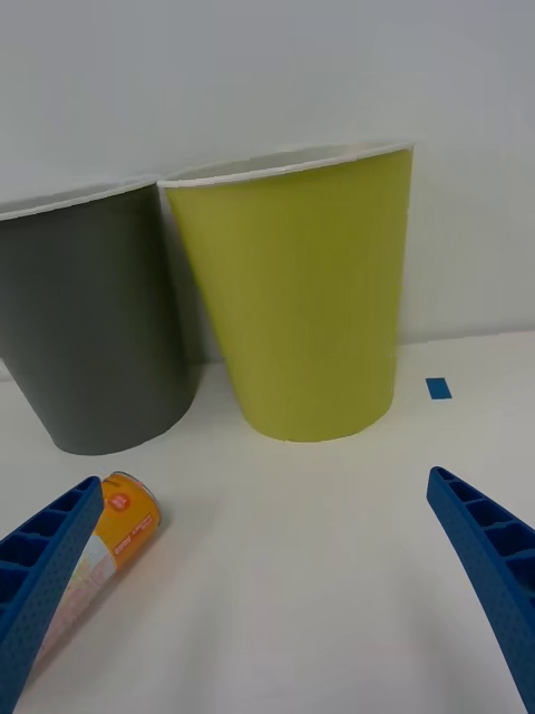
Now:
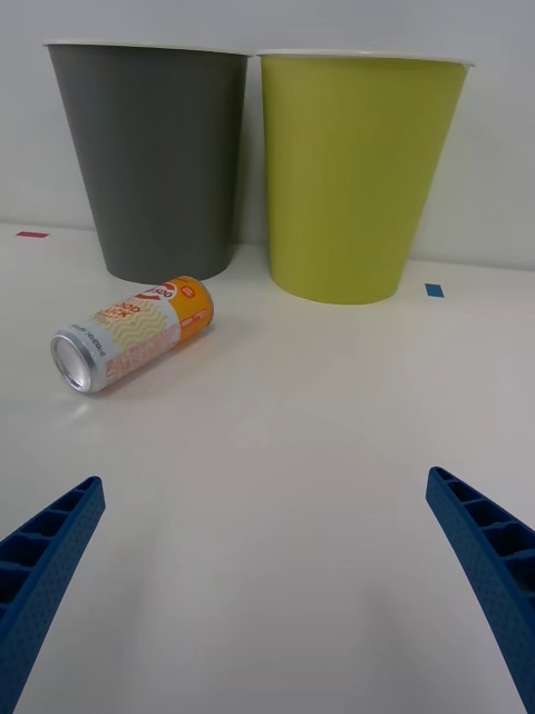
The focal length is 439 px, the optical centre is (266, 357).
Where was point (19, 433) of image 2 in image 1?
out of view
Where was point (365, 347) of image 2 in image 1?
[362, 516]
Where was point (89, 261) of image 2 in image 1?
[36, 428]
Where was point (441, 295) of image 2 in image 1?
[447, 394]
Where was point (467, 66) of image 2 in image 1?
[411, 147]
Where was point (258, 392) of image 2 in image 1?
[224, 644]
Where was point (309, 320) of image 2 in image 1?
[288, 480]
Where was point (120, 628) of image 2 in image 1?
out of view
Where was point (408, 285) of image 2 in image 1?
[405, 387]
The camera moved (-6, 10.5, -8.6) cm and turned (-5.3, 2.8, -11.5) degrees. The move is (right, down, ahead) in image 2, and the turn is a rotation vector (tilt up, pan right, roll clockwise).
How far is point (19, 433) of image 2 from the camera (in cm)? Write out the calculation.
In image 1: out of view, so can't triangulate
Estimated depth ≈ 29.5 cm
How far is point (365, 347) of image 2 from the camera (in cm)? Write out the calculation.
In image 1: (362, 516)
Lens distortion: small
Corrected for the turn = (362, 516) rotated by (5.3, -2.8, 11.5) degrees = (309, 484)
Shift in y = 484 − 347 = 137 px
Pixels from centre = 484 − 357 = 127 px
Depth = (focal length × move down − pixels from centre × move ahead) / shift = (439 × 10.5 − 127 × (-8.6)) / 137 = (4609.5 − (-1092.2)) / 137 = 5701.7 / 137 = 41.6 cm
